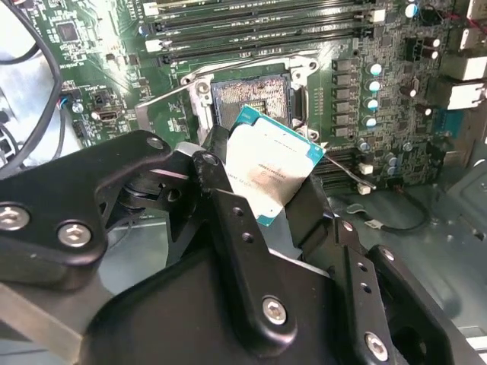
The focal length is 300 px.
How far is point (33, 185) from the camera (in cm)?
6.8
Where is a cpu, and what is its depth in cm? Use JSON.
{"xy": [272, 169], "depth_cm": 14.7}
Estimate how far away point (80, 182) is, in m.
0.08
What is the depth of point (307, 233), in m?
0.13
